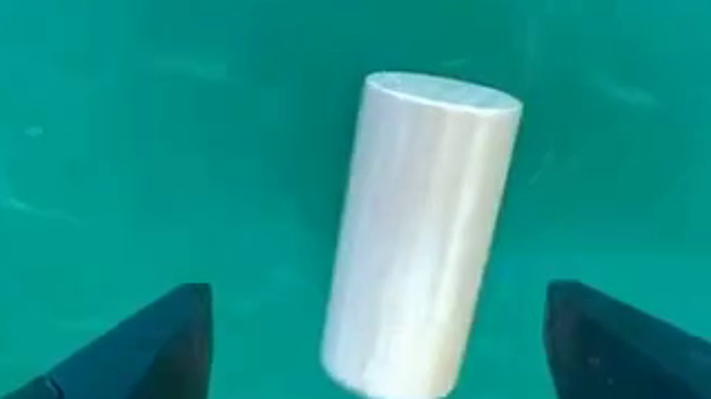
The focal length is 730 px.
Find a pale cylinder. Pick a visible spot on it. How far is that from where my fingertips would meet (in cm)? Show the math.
Where the fingertips would meet: at (397, 323), depth ≈ 10.9 cm
Pale cylinder: at (420, 237), depth ≈ 13.3 cm
Forward = object depth - fingertip depth = 13.3 - 10.9 = 2.4 cm
Right of the fingertips ≈ 0.6 cm
Down from the fingertips ≈ -1.2 cm
Distance = √(forward² + right² + down²) = √(2.4² + 0.6² + (-1.2)²) = 2.7 cm
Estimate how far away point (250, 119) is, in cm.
16.8
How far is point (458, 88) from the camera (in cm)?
14.5
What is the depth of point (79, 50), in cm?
17.0
